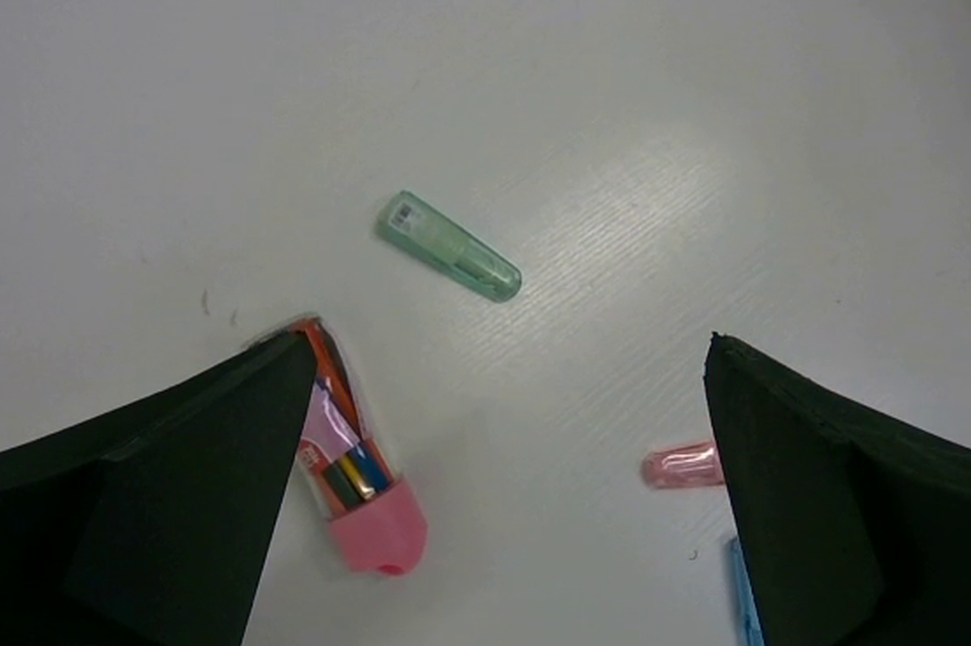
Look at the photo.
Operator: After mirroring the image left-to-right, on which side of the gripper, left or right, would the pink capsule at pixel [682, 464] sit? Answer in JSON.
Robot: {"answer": "left"}
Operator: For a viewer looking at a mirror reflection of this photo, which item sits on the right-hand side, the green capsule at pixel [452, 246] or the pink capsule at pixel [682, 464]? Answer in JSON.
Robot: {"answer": "the green capsule"}
